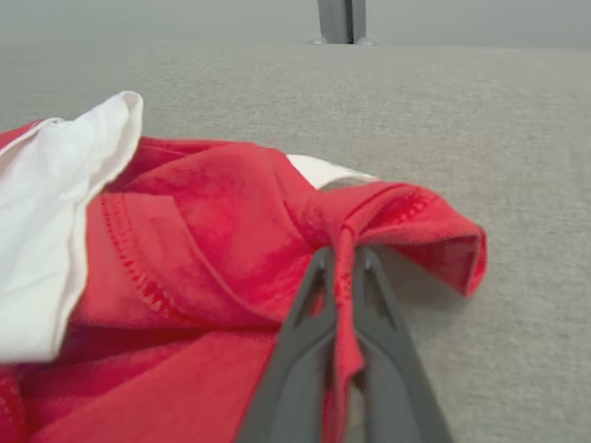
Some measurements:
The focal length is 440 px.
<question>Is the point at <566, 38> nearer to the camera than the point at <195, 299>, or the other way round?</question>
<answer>The point at <195, 299></answer>
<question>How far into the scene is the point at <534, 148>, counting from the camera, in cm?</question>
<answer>20.1 cm</answer>
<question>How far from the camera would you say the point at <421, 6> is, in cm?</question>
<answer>53.8 cm</answer>
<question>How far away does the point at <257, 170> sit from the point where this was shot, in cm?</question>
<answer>13.8 cm</answer>
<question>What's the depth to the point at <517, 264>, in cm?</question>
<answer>15.4 cm</answer>
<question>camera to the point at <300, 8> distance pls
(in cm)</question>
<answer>58.8 cm</answer>
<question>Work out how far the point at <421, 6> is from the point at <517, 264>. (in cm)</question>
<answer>48.4 cm</answer>
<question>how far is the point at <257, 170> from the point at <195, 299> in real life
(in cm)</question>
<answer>4.5 cm</answer>
